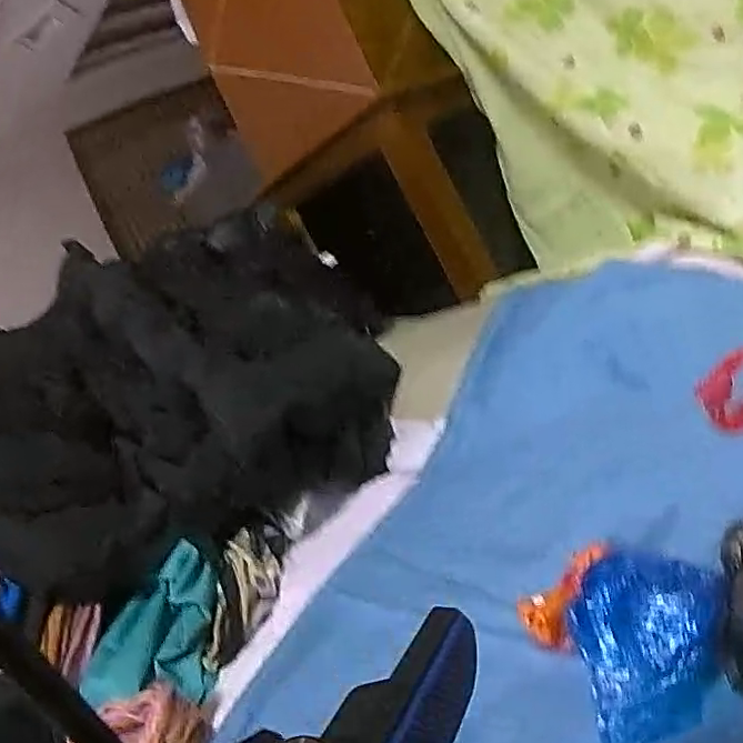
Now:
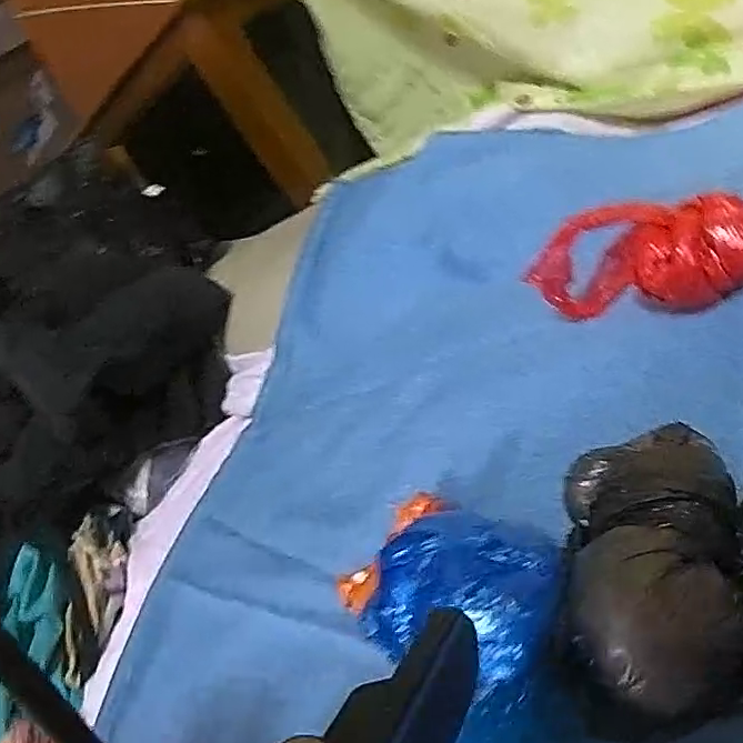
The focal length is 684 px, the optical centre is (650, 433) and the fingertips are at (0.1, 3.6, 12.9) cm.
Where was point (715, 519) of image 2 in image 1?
out of view
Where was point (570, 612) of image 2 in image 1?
[725, 617]
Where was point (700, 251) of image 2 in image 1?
out of view
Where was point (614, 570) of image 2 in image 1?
out of view
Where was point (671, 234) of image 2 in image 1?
out of view
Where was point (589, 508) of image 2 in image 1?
[741, 555]
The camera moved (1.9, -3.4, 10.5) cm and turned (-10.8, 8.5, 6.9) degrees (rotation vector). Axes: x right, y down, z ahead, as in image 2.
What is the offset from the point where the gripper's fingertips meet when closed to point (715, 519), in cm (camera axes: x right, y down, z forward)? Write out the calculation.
Same point in image 1: out of view, so can't triangulate
Estimated depth ~ 20.4 cm
Right of the camera = (x - centre x) * depth / focal length = (715 - 650) * 20.4 / 684 = 1.9 cm
Down from the camera = (y - centre y) * depth / focal length = (519 - 433) * 20.4 / 684 = 2.6 cm
From the fingertips = (right, down, depth) - fingertips = (1.9, 2.6, 20.4) - (0.1, 3.6, 12.9) = (1.8, -1.0, 7.5) cm
If I closed now, would that point be between the fingertips? no
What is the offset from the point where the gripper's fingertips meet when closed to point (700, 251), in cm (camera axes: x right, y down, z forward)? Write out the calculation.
Same point in image 1: out of view, so can't triangulate
Estimated depth ~ 32.0 cm
Right of the camera ~ 2.4 cm
Down from the camera ~ -8.7 cm
From the fingertips = (right, down, depth) - fingertips = (2.4, -8.7, 32.0) - (0.1, 3.6, 12.9) = (2.3, -12.3, 19.1) cm
If I closed now, would that point be between the fingertips? no
